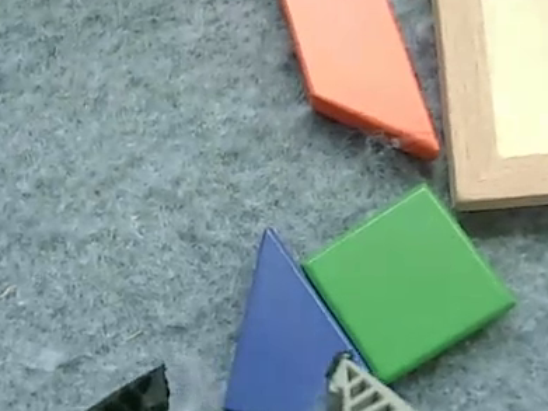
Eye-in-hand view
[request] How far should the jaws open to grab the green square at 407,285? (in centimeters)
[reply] ~3.4 cm
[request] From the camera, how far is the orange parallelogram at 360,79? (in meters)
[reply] ~0.157 m
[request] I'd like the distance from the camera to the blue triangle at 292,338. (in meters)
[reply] ~0.149 m
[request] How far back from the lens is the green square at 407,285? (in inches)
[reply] ~5.7 in
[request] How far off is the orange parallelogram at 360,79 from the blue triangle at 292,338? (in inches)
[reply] ~2.6 in
